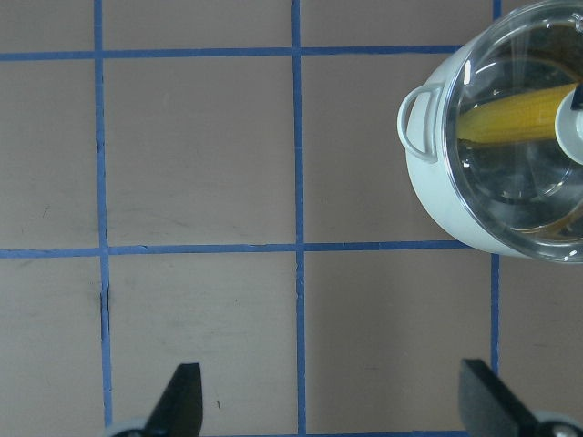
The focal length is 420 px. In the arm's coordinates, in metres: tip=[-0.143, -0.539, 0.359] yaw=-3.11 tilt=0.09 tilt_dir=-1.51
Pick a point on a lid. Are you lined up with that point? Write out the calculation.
Lid: pixel (513, 120)
Going straight down, the gripper lands at: (305, 261)
Offset right in the image ~ 0.210 m
Offset up in the image ~ 0.152 m
Image right, in the arm's axes = (cos(yaw), sin(yaw)) = (cos(-3.11), sin(-3.11)) = (-1.000, -0.032)
Image up, in the arm's axes = (-sin(yaw), cos(yaw)) = (0.032, -1.000)
Move = offset right * image right + offset up * image up = 0.210 * (-1.000, -0.032) + 0.152 * (0.032, -1.000) = (-0.205, -0.159) m
Target = tip + move = (-0.143, -0.539) + (-0.205, -0.159) = (-0.348, -0.698) m
Length of the move = sqrt((-0.205)**2 + (-0.159)**2) = 0.259 m
Lined up (within 0.02 m)? 0.259 >= 0.02, so no
